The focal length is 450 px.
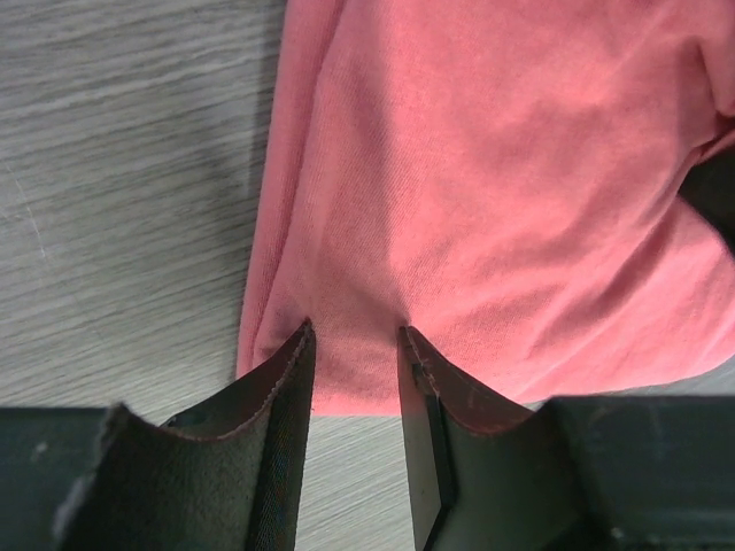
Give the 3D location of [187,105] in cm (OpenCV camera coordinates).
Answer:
(-4.3, -4.1, 10.6)

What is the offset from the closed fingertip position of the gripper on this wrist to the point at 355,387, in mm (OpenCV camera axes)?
(-1, 20, 9)

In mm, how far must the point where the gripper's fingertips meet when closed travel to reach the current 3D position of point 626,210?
101

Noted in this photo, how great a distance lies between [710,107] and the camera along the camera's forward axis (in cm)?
14.6

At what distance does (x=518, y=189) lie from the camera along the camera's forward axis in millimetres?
139

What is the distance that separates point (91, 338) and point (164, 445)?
0.344 ft

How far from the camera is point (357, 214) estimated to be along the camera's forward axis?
0.13 meters

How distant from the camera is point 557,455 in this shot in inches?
1.47

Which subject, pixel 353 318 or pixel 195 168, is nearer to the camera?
pixel 195 168

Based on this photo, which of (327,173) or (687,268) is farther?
(687,268)

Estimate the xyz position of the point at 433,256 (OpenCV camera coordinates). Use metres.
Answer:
(0.020, -0.007, 0.141)

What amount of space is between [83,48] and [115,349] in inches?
3.17

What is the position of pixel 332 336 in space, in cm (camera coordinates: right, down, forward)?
(-1.2, 1.9, 14.6)

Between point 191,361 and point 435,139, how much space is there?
0.10 meters

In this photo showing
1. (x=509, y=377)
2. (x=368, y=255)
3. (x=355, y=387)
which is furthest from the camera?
(x=509, y=377)

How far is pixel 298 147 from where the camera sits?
11.7 cm

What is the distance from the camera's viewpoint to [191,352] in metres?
0.14

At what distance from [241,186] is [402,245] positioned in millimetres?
49

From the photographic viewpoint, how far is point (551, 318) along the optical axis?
0.562ft

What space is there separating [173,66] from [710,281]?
0.712ft

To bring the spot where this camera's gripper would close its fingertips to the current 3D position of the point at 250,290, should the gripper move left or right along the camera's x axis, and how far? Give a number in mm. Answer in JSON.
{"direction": "left", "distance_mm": 32}

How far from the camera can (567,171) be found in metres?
0.14

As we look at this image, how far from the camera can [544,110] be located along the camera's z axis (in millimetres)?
130

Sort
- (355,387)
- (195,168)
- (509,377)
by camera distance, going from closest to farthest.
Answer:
(195,168)
(355,387)
(509,377)

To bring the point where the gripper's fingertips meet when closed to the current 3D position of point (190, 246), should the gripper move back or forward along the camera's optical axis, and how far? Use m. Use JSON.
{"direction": "back", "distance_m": 0.025}

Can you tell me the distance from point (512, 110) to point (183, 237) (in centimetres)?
9.8

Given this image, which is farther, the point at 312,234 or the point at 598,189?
the point at 598,189
